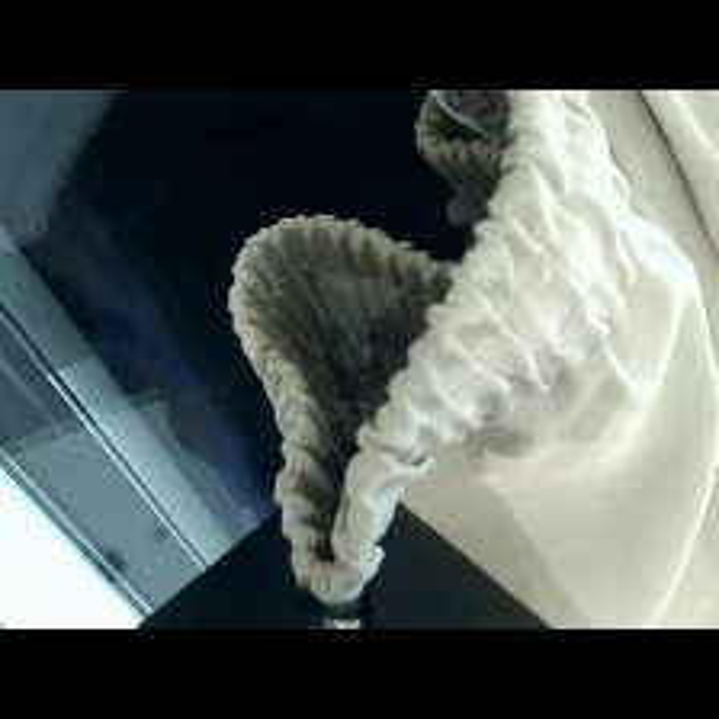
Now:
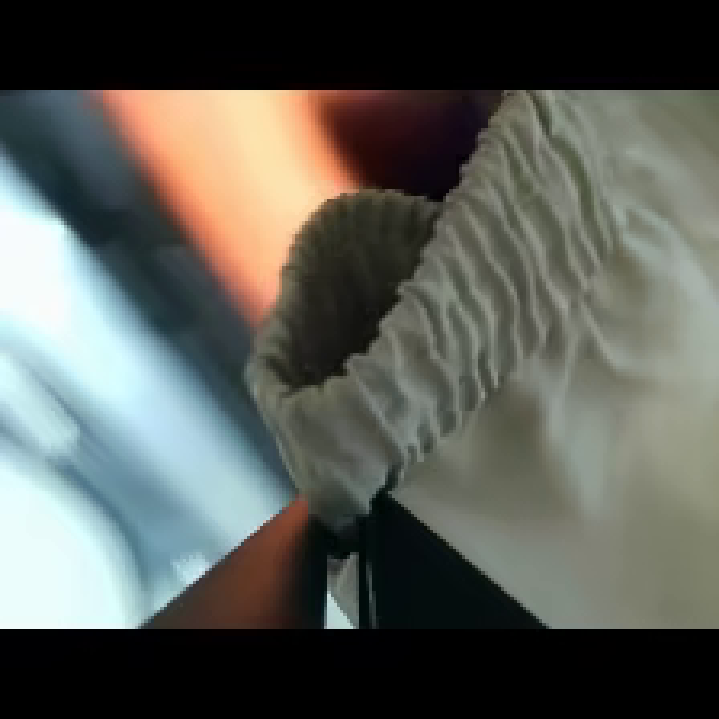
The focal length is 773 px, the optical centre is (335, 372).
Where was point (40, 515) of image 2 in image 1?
out of view
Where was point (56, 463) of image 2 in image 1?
out of view
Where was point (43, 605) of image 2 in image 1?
out of view
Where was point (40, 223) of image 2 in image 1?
out of view
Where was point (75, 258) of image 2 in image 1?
out of view
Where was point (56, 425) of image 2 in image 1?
out of view
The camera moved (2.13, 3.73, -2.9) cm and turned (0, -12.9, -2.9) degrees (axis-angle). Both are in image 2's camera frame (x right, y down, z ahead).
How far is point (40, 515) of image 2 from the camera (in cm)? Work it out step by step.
Same point in image 1: out of view, so can't triangulate
Depth ~ 23.2 cm
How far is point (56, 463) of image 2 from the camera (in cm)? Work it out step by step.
Same point in image 1: out of view, so can't triangulate
Depth ~ 22.8 cm
